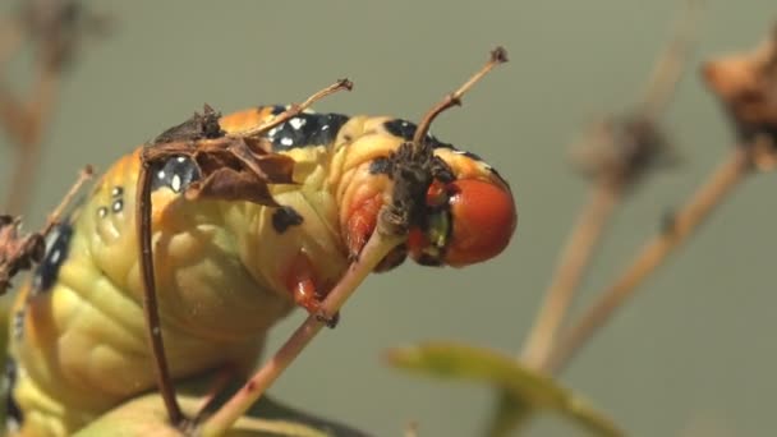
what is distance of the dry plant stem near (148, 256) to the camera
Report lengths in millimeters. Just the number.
154

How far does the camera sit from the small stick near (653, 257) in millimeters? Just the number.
217

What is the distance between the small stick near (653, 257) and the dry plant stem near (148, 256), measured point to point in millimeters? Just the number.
74

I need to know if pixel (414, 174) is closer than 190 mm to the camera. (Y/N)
Y.

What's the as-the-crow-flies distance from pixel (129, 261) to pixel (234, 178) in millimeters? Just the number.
20

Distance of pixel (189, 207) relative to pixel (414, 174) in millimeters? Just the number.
21

